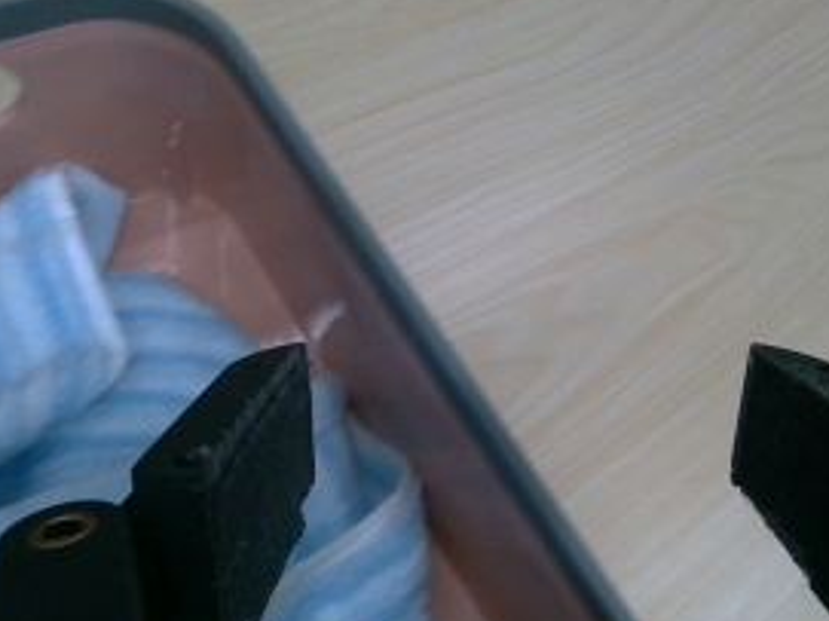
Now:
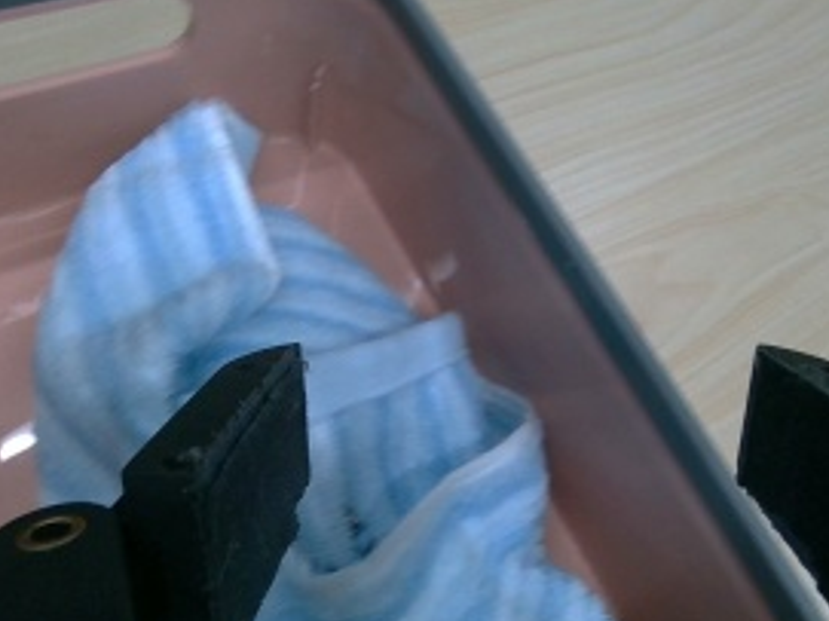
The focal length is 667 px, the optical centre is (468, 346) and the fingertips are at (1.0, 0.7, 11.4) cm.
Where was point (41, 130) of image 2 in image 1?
out of view
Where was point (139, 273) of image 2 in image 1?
out of view
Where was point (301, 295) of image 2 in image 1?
[156, 371]
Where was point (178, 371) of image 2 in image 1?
out of view
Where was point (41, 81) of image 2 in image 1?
out of view
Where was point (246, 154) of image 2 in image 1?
[105, 218]
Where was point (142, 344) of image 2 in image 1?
out of view
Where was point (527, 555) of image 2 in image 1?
out of view
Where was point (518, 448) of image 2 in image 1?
[387, 519]
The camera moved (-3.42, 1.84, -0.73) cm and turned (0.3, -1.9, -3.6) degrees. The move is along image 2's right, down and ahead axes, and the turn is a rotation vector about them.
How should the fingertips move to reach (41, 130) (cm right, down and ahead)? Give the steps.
Same point in image 1: out of view, so can't triangulate
Estimated depth ≈ 20.6 cm
Right of the camera ≈ -13.4 cm
Down from the camera ≈ -6.8 cm
Offset = (right, down, depth) - fingertips = (-13.4, -6.8, 20.6) - (1.0, 0.7, 11.4) = (-14.4, -7.5, 9.2) cm
Would closing now pinch that exact spot? no
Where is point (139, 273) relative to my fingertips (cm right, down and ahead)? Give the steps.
Same point in image 1: out of view, so can't triangulate
Estimated depth ≈ 18.3 cm
Right of the camera = (x - centre x) * depth / focal length = (139 - 468) * 18.3 / 667 = -9.0 cm
Down from the camera = (y - centre y) * depth / focal length = (273 - 346) * 18.3 / 667 = -2.0 cm
Offset = (right, down, depth) - fingertips = (-9.0, -2.0, 18.3) - (1.0, 0.7, 11.4) = (-10.0, -2.7, 6.9) cm
Would closing now pinch that exact spot? no
